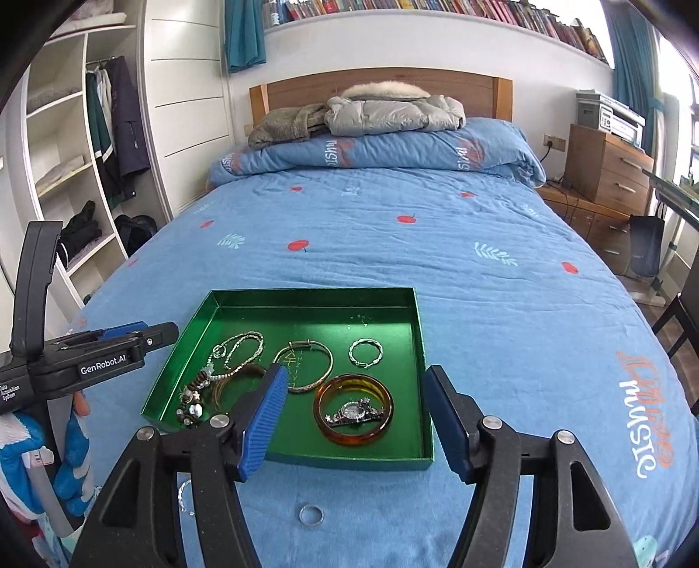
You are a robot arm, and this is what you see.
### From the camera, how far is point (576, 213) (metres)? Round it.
1.02 metres

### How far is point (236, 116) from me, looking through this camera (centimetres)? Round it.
141 centimetres

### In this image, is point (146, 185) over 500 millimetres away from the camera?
Yes

